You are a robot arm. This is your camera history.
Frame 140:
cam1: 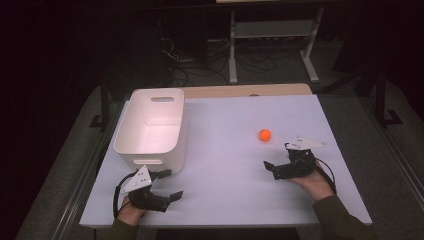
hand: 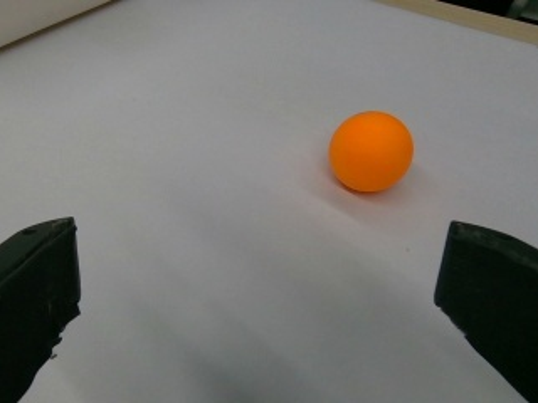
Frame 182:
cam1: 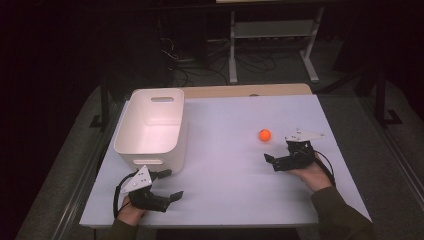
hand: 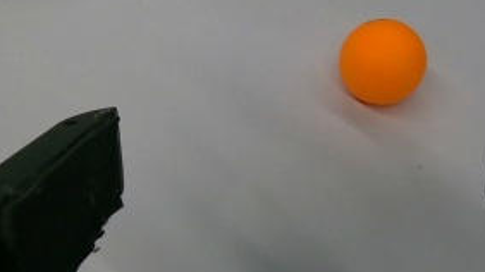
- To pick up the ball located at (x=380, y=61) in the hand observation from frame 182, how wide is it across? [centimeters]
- 3.9 cm
